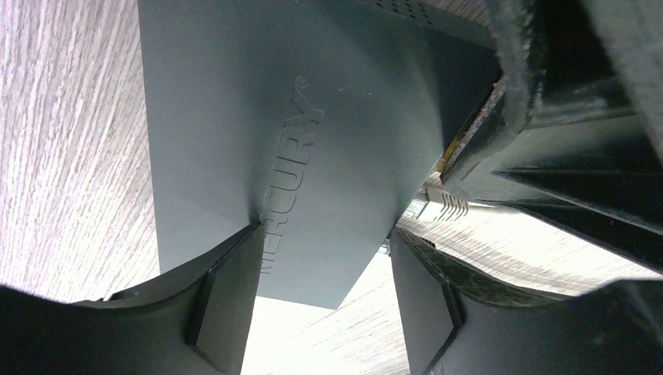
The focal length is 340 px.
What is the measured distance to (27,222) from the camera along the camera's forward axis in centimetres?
19.0

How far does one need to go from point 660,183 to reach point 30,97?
0.203m

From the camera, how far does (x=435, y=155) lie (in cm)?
11.7

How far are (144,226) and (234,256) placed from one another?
0.114 m

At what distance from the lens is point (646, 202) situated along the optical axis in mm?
72

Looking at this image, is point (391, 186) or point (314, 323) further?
point (314, 323)

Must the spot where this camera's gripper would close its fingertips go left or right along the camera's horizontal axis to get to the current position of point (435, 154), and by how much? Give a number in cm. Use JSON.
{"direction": "right", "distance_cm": 3.9}

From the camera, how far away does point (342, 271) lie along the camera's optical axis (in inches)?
6.68

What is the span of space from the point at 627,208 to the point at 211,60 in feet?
0.362

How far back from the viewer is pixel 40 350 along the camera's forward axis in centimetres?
3.9

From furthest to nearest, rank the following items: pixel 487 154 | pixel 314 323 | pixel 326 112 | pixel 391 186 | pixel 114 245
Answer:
pixel 314 323 → pixel 114 245 → pixel 391 186 → pixel 326 112 → pixel 487 154

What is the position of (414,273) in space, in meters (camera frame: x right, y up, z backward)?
(0.026, -0.026, -0.103)

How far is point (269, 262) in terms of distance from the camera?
0.166 meters

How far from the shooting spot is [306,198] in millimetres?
135

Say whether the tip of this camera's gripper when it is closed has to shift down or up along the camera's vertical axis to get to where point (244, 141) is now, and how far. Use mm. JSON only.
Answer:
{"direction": "up", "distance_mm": 35}

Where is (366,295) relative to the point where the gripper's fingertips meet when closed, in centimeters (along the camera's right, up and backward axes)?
(2.8, -5.7, -8.7)

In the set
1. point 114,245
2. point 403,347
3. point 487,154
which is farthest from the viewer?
point 403,347

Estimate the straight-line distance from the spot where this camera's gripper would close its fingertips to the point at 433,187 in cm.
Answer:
5.5

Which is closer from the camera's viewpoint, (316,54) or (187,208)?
(316,54)

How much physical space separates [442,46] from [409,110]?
21 mm

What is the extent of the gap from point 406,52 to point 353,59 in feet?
0.048

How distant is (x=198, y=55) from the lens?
0.096 metres

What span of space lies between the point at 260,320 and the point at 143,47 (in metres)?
0.226

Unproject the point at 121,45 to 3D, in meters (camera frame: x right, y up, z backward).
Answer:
(-0.074, 0.050, -0.118)

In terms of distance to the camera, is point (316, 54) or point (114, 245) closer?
point (316, 54)

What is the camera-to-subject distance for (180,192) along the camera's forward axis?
5.33 inches

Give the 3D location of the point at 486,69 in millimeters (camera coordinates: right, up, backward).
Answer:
(44, 34, -95)
